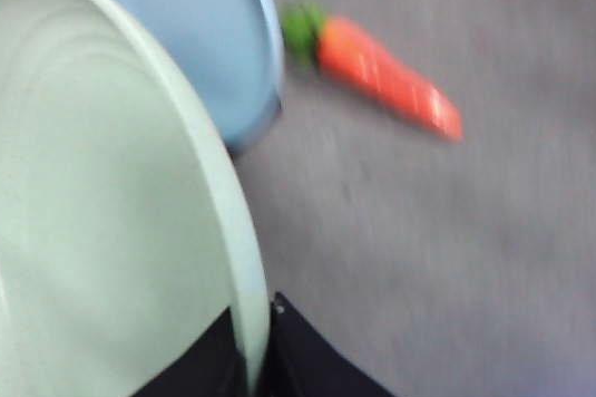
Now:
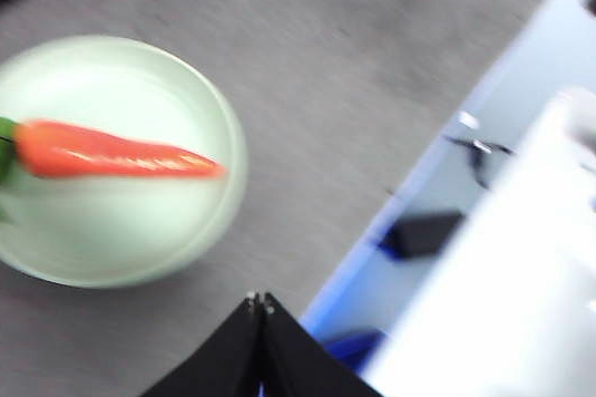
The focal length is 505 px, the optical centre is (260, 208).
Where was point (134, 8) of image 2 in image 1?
[331, 162]
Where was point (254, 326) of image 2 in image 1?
on the gripper
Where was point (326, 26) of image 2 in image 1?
[562, 146]
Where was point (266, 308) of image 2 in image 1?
on the gripper
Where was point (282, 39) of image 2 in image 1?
[507, 173]
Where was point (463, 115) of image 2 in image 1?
out of view
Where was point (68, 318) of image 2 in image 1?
out of view
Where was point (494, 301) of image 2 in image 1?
out of view
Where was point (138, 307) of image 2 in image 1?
out of view
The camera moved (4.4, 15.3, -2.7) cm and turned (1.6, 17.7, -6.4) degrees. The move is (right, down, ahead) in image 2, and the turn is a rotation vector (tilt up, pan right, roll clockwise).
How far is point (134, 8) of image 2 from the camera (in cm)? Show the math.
Match in image 1: (331, 162)
Lens distortion: small
Corrected for the turn = (331, 162) rotated by (-1.6, -17.7, 6.4) degrees = (178, 176)
Shift in y = 176 − 8 = 168 px
Pixels from centre = 176 − 208 = -32 px
Depth = (focal length × move down − pixels from centre × move ahead) ÷ shift = (505 × 15.3 − (-32) × (-2.7)) ÷ 168 = (7726.5 − 86.4) ÷ 168 = 7640.1 ÷ 168 = 45.5 cm
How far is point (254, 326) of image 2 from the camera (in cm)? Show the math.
Match in image 1: it moves with the camera, so can't triangulate
Estimated depth ≈ 11.0 cm
